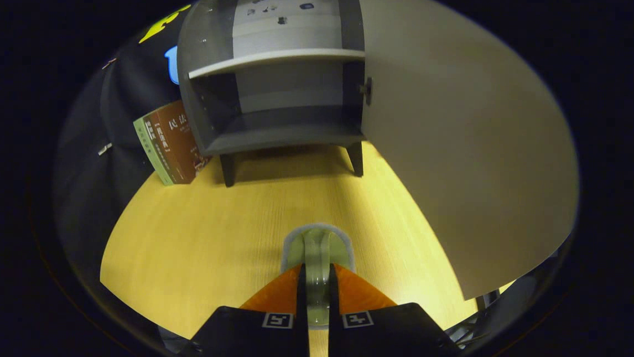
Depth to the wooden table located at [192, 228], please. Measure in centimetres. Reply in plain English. 29.8 cm, roughly.
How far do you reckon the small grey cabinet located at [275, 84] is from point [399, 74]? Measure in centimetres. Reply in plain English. They're about 45.6 cm apart.
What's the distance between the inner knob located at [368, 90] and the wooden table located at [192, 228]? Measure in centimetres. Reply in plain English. The distance is about 45.5 cm.
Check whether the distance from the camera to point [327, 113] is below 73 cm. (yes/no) Yes.
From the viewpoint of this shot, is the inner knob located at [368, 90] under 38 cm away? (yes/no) Yes.
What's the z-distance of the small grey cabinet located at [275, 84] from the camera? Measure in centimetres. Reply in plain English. About 50.7 cm from the camera.
